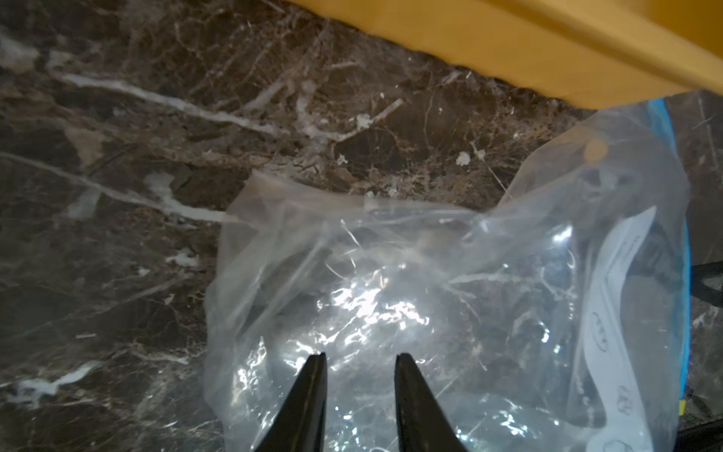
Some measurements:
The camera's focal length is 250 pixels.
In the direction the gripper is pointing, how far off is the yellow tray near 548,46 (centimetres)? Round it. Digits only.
5
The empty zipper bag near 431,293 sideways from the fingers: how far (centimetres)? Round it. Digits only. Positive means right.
4
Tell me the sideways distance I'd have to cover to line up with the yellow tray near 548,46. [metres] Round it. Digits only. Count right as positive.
0.07
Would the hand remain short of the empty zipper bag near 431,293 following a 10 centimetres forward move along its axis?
no
